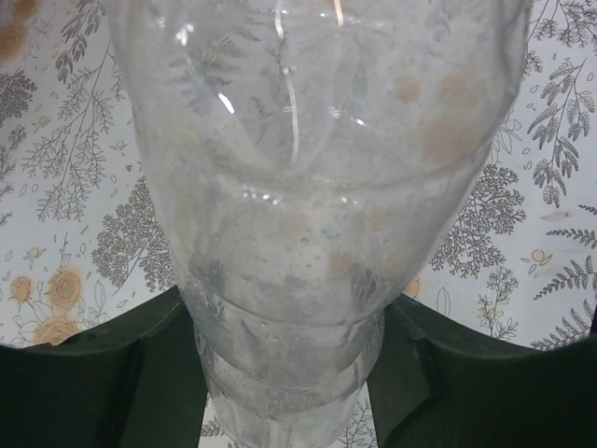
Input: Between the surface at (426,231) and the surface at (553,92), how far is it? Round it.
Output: 5 in.
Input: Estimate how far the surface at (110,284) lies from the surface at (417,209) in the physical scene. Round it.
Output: 9 in.
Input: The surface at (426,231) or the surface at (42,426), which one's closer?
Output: The surface at (42,426).
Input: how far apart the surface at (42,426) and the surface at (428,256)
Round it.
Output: 9 in.
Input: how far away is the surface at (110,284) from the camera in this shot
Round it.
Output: 11 in.
